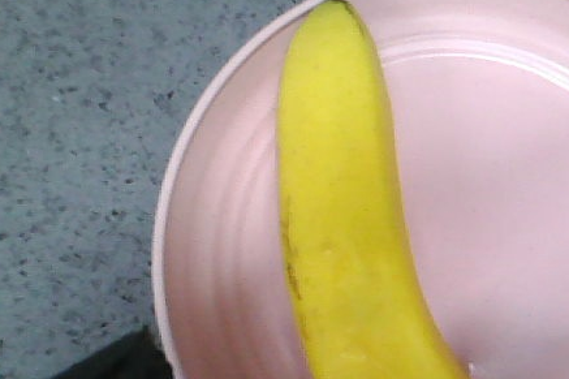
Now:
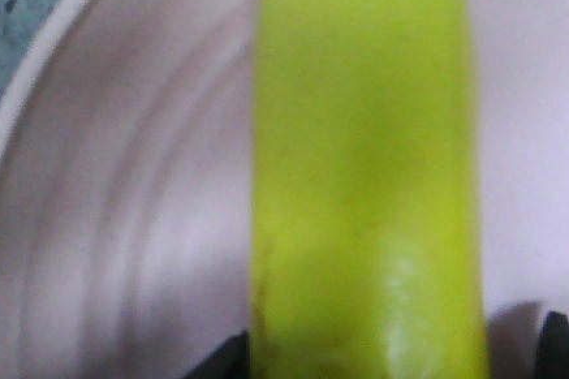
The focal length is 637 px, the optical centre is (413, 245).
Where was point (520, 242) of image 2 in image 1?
[466, 208]
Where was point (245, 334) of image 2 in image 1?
hidden
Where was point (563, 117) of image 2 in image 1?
[486, 136]
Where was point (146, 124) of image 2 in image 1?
[250, 149]
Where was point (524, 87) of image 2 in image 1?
[461, 120]
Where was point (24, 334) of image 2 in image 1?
[191, 257]
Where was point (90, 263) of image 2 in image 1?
[221, 225]
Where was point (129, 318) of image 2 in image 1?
[242, 257]
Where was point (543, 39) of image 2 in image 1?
[470, 93]
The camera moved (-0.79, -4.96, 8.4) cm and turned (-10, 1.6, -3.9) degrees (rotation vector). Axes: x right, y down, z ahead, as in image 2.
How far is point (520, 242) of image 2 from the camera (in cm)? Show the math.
Match in image 1: (466, 208)
Lens distortion: small
Corrected for the turn = (466, 208) rotated by (10, -1.6, 3.9) degrees = (456, 98)
Parallax in y = 98 - 242 = -144 px
Pixels from centre = 98 - 245 = -147 px
Depth = (focal length × move down - pixels from centre × move ahead) / parallax = (637 × (-4.96) - (-147) × 8.4) / (-144) = (-3159.52 - (-1234.8)) / (-144) = -1924.72 / (-144) = 13.4 cm
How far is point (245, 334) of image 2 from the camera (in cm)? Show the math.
Match in image 1: hidden, so can't triangulate
Depth by eye ≈ 11.6 cm
